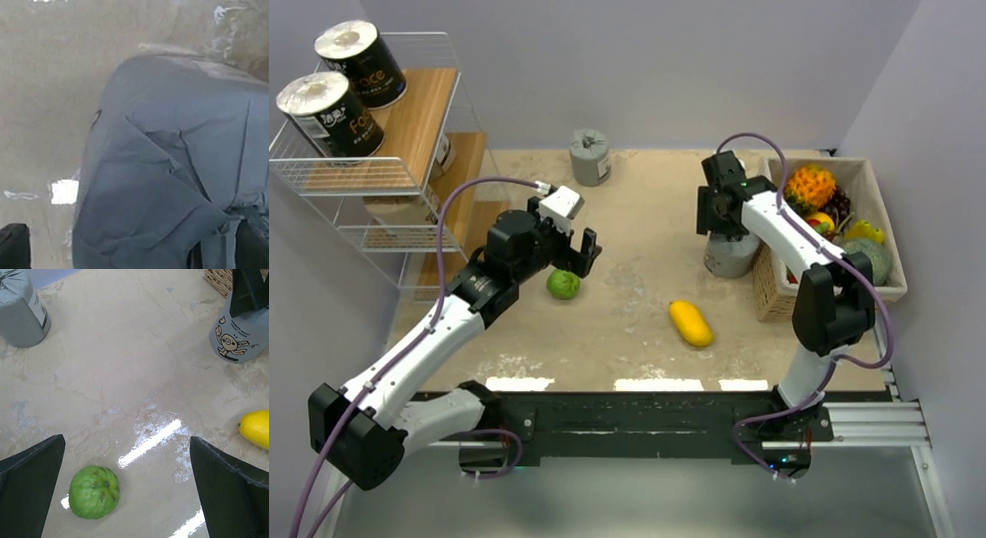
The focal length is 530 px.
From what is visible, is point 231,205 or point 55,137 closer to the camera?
point 231,205

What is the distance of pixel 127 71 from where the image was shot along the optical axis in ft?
0.78

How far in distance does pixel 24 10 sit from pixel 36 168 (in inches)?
3.07

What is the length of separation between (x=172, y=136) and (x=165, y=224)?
2.5 cm

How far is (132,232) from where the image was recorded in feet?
0.50

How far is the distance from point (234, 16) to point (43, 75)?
0.319 ft

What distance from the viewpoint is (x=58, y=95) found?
0.855 ft

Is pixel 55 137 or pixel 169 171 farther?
pixel 55 137

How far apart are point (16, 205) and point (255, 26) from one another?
151 mm

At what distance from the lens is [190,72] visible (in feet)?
0.62

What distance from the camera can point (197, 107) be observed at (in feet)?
0.50

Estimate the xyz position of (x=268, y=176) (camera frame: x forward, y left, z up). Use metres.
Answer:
(0.150, -0.039, -0.012)

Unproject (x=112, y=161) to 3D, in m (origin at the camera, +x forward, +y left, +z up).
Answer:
(0.154, 0.006, -0.008)

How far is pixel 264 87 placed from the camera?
6.36 inches

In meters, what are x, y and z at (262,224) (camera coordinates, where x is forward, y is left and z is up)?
(0.157, -0.039, -0.027)

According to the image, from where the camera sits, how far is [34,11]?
0.25m

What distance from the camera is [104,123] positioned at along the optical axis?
0.573ft

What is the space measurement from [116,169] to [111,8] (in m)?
0.12

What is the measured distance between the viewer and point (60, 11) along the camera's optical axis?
0.25m

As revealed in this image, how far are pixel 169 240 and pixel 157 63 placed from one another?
99 millimetres
